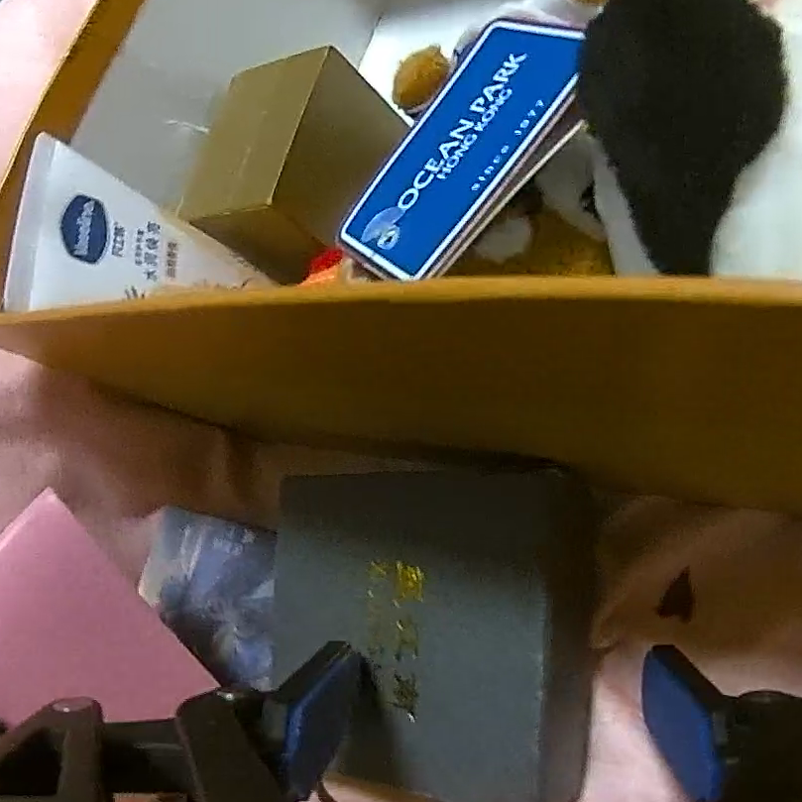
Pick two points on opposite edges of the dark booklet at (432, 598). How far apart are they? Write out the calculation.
True size ≈ 7.3 cm
Opposite edges: (425, 795), (438, 469)
Apparent size = √((438 − 425)² + (795 − 469)²) = 326 px
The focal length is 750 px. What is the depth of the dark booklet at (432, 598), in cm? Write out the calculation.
Distance from the camera = focal length × true size / apparent size = 750 × 7.3 / 326 = 16.8 cm
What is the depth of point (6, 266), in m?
0.161
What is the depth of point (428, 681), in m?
0.156
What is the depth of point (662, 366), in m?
0.081
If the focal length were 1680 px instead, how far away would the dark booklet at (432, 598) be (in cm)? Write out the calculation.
Distance from the camera = focal length × true size / apparent size = 1680 × 7.3 / 326 = 37.6 cm
